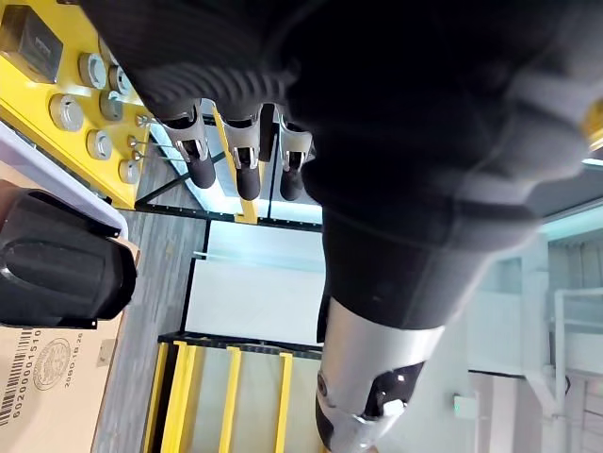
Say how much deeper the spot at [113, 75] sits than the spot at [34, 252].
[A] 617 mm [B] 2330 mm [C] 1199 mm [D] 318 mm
A
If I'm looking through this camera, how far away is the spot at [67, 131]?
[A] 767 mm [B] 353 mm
A
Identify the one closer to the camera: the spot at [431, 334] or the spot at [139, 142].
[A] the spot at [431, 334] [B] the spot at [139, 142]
A
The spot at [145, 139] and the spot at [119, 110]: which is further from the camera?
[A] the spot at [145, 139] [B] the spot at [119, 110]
A
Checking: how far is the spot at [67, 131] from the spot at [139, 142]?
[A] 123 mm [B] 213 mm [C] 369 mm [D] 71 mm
C
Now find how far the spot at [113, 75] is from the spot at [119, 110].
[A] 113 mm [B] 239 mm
A
